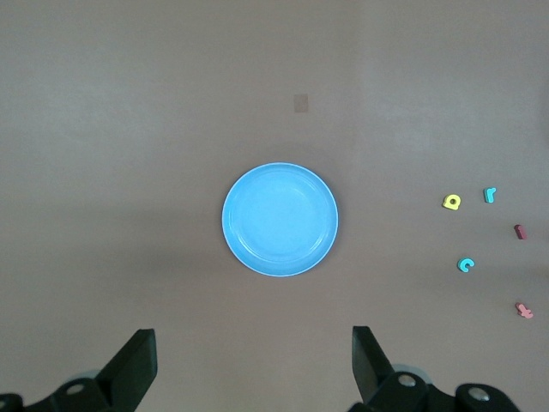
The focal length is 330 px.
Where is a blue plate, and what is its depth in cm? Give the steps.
Location: (279, 219)
Opposite edges: (222, 219), (337, 219)
Size in the image = 337 − 222 = 115 px
Physical size ≈ 19.5 cm
Distance from the camera = focal length × physical size / size in the image = 330 × 19.5 / 115 = 56.0 cm
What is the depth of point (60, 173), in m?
0.585
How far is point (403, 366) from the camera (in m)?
0.623
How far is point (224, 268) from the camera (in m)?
0.604
